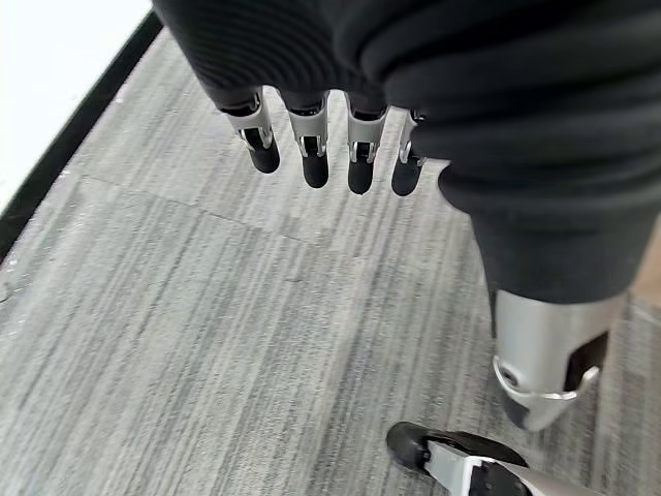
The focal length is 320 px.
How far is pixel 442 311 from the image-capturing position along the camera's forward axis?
0.510 meters

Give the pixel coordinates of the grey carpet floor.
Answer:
(208, 310)

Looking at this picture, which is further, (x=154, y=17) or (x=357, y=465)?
(x=154, y=17)

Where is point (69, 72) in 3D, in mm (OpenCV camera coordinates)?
(-521, -376, 635)

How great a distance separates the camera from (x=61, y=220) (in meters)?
0.624

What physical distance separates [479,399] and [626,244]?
1.594 ft

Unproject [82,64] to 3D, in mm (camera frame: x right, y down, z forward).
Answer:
(-508, -402, 651)

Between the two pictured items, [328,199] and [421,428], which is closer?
[421,428]

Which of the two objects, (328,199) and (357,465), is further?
(328,199)

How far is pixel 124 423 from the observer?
49.4cm

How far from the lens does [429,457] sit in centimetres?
39.7

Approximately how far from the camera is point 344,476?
1.472ft

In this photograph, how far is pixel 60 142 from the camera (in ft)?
2.130

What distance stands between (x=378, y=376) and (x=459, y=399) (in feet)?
0.387

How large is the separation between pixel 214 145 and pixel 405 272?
0.458m

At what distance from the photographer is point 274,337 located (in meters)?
0.520

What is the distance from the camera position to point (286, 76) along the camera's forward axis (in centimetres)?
7.7

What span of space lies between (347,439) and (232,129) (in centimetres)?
60.8
